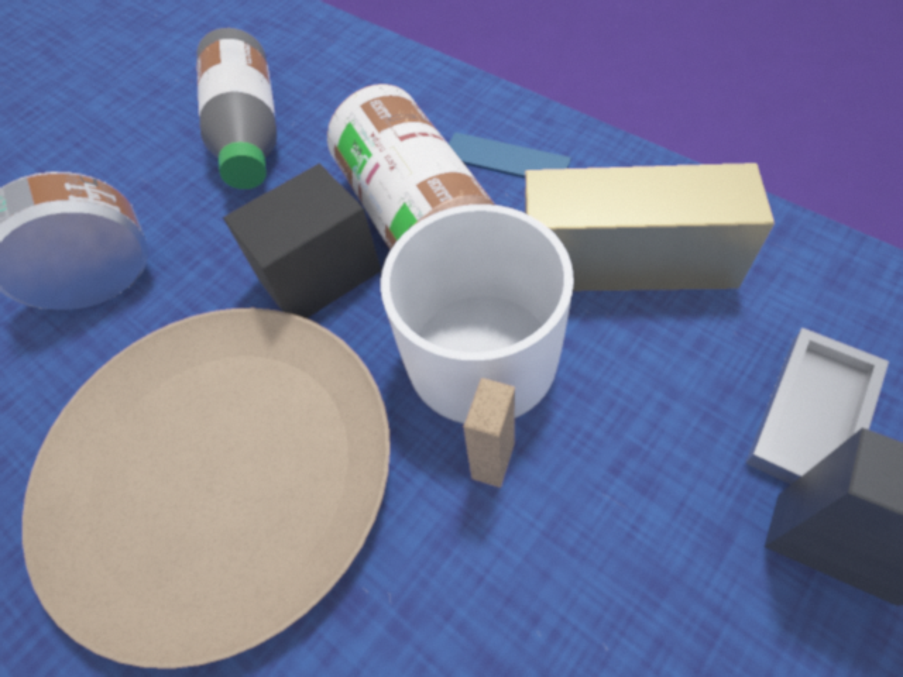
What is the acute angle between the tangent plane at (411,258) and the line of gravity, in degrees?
About 0 deg
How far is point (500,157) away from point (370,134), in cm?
About 11 centimetres
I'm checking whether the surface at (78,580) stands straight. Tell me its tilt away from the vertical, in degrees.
About 61 deg
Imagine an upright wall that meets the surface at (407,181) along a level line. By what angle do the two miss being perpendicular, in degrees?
About 20 deg
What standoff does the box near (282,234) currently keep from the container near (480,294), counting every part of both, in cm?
About 4 centimetres
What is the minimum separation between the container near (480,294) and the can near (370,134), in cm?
About 1 centimetre
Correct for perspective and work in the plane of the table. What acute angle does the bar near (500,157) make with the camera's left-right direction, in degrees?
About 22 deg
